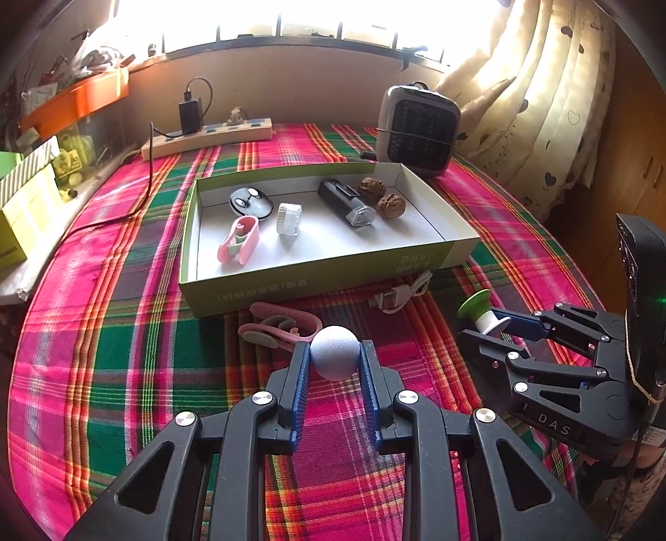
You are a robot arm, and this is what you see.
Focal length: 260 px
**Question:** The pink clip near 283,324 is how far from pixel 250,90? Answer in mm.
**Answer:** 567 millimeters

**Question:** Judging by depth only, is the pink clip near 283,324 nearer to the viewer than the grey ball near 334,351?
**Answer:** no

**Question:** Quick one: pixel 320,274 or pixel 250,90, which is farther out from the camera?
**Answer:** pixel 250,90

